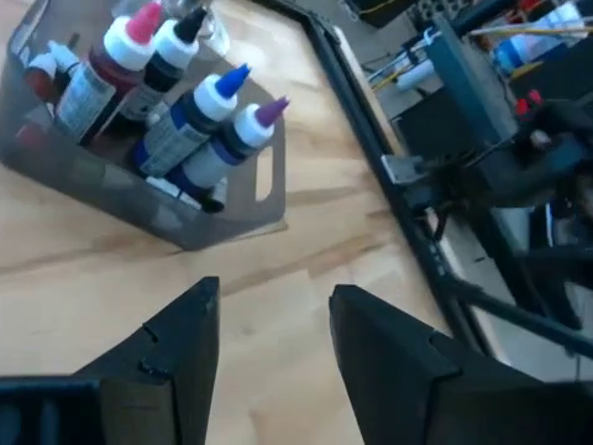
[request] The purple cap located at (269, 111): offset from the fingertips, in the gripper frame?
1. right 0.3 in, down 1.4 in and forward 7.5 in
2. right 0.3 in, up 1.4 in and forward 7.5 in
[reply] 2
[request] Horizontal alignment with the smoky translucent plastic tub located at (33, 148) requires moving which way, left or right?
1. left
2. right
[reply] 1
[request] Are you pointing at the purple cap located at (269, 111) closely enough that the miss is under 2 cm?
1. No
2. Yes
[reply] 1
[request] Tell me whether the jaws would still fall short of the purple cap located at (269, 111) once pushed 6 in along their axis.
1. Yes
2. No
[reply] 1
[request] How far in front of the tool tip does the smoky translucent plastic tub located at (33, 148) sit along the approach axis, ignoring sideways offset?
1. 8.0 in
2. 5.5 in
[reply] 2
